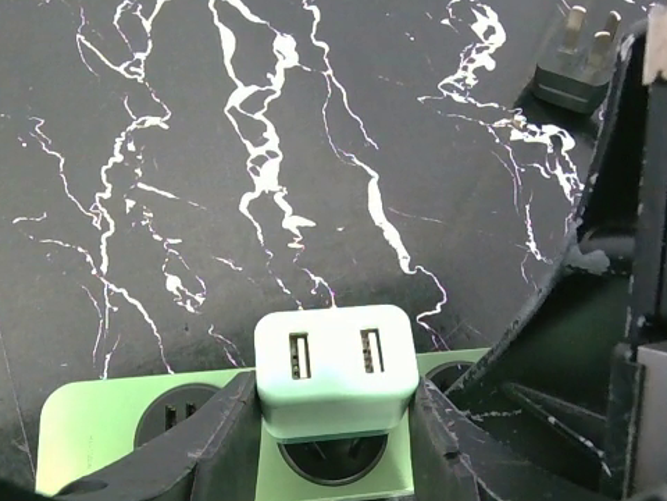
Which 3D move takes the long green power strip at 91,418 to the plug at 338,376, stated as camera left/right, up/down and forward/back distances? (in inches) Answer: right 3.1 inches, up 0.7 inches, back 1.5 inches
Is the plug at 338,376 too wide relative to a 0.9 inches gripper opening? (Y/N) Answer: Y
